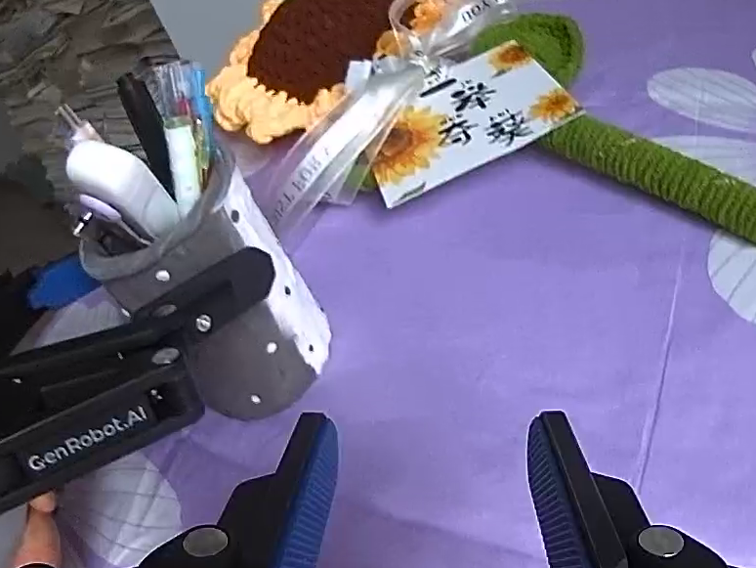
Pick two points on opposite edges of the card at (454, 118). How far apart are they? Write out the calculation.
Physical size ≈ 10.3 cm
Edge pixels: (376, 155), (548, 75)
Size in the image = √((548 − 376)² + (155 − 75)²) = 190 px
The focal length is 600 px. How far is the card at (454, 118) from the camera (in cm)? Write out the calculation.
Distance = focal length × physical size / size in the image = 600 × 10.3 / 190 = 32.5 cm
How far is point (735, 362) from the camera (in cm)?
20.1
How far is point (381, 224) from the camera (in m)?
0.316
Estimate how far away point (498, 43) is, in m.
0.356
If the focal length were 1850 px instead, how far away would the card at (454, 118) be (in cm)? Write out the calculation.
Distance = focal length × physical size / size in the image = 1850 × 10.3 / 190 = 100.3 cm
